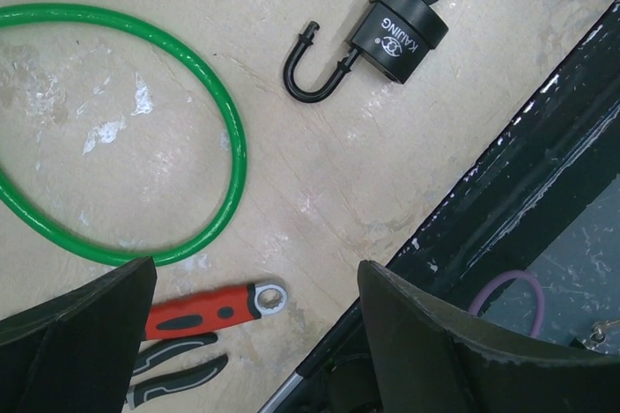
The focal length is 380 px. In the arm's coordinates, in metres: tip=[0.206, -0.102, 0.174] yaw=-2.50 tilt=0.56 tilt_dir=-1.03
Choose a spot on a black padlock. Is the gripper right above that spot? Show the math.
Black padlock: at (400, 30)
Where the gripper would land: (250, 178)
Offset right in the picture ≈ 0.102 m
Offset up in the picture ≈ 0.108 m
Picture right, in the arm's axes = (cos(yaw), sin(yaw)) = (cos(-2.50), sin(-2.50)) = (-0.801, -0.598)
Picture up, in the arm's axes = (-sin(yaw), cos(yaw)) = (0.598, -0.801)
Move = offset right × picture right + offset up × picture up = 0.102 × (-0.801, -0.598) + 0.108 × (0.598, -0.801) = (-0.017, -0.148) m
Goal = tip + move = (0.206, -0.102) + (-0.017, -0.148) = (0.189, -0.250) m
Distance to move = √((-0.017)² + (-0.148)²) = 0.149 m
Lined up (within 0.02 m)? 0.149 ≥ 0.02, so no
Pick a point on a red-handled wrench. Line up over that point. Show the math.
Red-handled wrench: at (205, 312)
Where the gripper would land: (250, 178)
Offset right in the picture ≈ -0.039 m
Offset up in the picture ≈ -0.113 m
Picture right, in the arm's axes = (cos(yaw), sin(yaw)) = (cos(-2.50), sin(-2.50)) = (-0.801, -0.598)
Picture up, in the arm's axes = (-sin(yaw), cos(yaw)) = (0.598, -0.801)
Move = offset right × picture right + offset up × picture up = -0.039 × (-0.801, -0.598) + (-0.113) × (0.598, -0.801) = (-0.036, 0.114) m
Goal = tip + move = (0.206, -0.102) + (-0.036, 0.114) = (0.170, 0.012) m
Distance to move = √((-0.036)² + 0.114²) = 0.120 m
Lined up before moving (within 0.02 m)? 0.120 ≥ 0.02, so no
